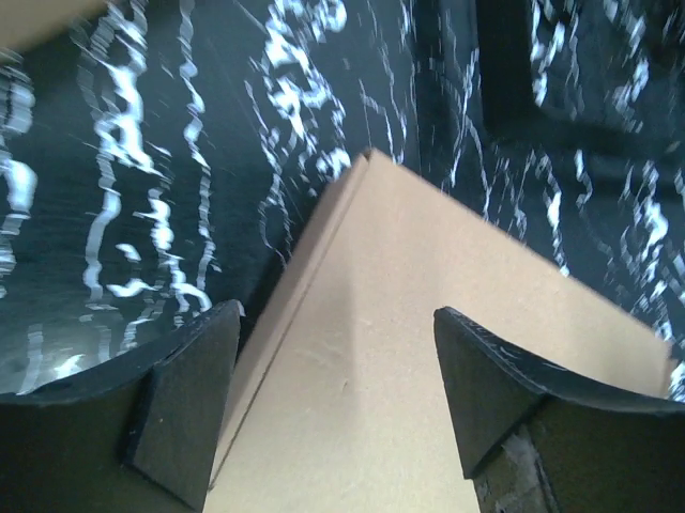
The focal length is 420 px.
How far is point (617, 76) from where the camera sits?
39.4 centimetres

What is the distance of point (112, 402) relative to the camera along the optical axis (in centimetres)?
6.7

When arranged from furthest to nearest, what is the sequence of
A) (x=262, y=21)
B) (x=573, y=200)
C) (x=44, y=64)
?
(x=573, y=200)
(x=262, y=21)
(x=44, y=64)

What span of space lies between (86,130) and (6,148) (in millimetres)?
38

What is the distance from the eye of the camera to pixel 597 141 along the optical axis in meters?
0.317

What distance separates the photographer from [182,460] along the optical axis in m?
0.096

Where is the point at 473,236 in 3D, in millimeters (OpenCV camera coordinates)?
(74, -14, 238)

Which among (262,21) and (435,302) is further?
(262,21)

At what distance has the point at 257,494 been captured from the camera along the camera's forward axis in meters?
0.176

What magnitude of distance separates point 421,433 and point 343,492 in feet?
0.157

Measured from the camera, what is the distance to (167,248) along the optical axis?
0.239m

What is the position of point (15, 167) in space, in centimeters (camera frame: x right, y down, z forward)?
(-17.4, -4.9, 21.8)

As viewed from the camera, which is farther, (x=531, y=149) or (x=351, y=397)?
(x=531, y=149)

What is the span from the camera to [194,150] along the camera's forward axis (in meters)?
0.251

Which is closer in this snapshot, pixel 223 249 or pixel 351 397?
pixel 351 397

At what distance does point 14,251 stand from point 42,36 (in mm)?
121

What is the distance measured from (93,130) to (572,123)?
11.89 inches

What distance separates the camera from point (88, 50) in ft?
0.779

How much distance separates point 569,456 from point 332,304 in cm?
14.2

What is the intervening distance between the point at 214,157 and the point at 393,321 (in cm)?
14.7

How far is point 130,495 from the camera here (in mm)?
74

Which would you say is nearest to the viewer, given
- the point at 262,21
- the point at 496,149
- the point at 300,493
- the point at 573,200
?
the point at 300,493

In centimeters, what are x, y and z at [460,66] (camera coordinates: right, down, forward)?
(9.3, -15.4, 33.0)
